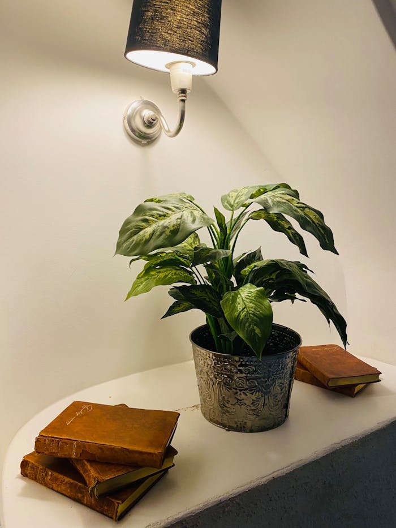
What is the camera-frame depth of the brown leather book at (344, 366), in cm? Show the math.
Opposite edges: (301, 346), (364, 384)
Real size across the line of sight ≈ 16.8 cm
Size in pixels = √((364 - 301)² + (384 - 346)²) = 74 px
Focal length ≈ 430 px
Depth = focal length × real size / size in pixels = 430 × 16.8 / 74 = 97.6 cm
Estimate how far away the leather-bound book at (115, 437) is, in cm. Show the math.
Opposite edges: (41, 430), (170, 445)
Real size across the line of sight ≈ 20.1 cm
Size in pixels = √((170 - 41)² + (445 - 430)²) = 130 px
Depth = focal length × real size / size in pixels = 430 × 20.1 / 130 = 66.5 cm
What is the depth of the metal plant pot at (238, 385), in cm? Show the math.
Opposite edges: (190, 341), (301, 341)
Real size across the line of sight ≈ 20.2 cm
Size in pixels = 301 - 190 = 111 px
Depth = focal length × real size / size in pixels = 430 × 20.2 / 111 = 78.3 cm
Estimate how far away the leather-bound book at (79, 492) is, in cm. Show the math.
Opposite edges: (20, 463), (156, 482)
Real size across the line of sight ≈ 20.4 cm
Size in pixels = √((156 - 20)² + (482 - 463)²) = 137 px
Depth = focal length × real size / size in pixels = 430 × 20.4 / 137 = 64.0 cm
